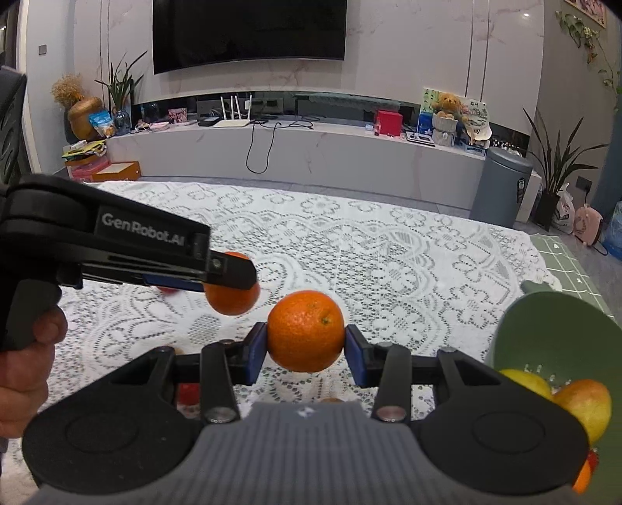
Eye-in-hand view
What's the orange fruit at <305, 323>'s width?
3.6 centimeters
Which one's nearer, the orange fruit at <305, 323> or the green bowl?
the orange fruit
